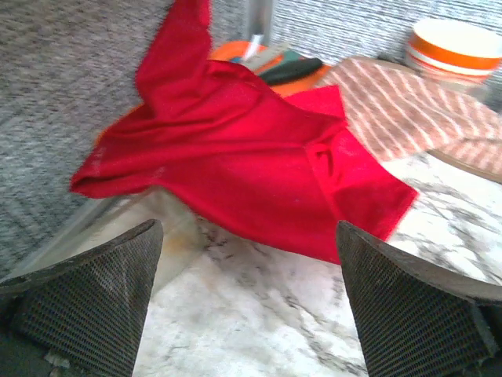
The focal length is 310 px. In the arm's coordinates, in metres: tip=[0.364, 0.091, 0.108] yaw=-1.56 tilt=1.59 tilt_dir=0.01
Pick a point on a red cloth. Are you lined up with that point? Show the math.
Red cloth: at (274, 170)
Spot straight below the gripper: (235, 306)
Offset right in the image ~ 0.028 m
Offset up in the image ~ 0.092 m
Image right, in the arm's axes = (cos(yaw), sin(yaw)) = (cos(-1.56), sin(-1.56)) = (0.011, -1.000)
Image up, in the arm's axes = (-sin(yaw), cos(yaw)) = (1.000, 0.011)
Move = offset right * image right + offset up * image up = 0.028 * (0.011, -1.000) + 0.092 * (1.000, 0.011) = (0.092, -0.027) m
Goal = tip + move = (0.364, 0.091) + (0.092, -0.027) = (0.456, 0.064) m
Length of the move = sqrt(0.092**2 + (-0.027)**2) = 0.096 m
Lined up (within 0.02 m)? 0.096 >= 0.02, so no
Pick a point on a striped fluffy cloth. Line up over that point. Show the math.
Striped fluffy cloth: at (401, 114)
Spot straight below the gripper: (235, 306)
Offset right in the image ~ 0.171 m
Offset up in the image ~ 0.190 m
Image right, in the arm's axes = (cos(yaw), sin(yaw)) = (cos(-1.56), sin(-1.56)) = (0.011, -1.000)
Image up, in the arm's axes = (-sin(yaw), cos(yaw)) = (1.000, 0.011)
Move = offset right * image right + offset up * image up = 0.171 * (0.011, -1.000) + 0.190 * (1.000, 0.011) = (0.192, -0.169) m
Goal = tip + move = (0.364, 0.091) + (0.192, -0.169) = (0.556, -0.078) m
Length of the move = sqrt(0.192**2 + (-0.169)**2) = 0.256 m
Lined up already (within 0.02 m)? 0.256 >= 0.02, so no
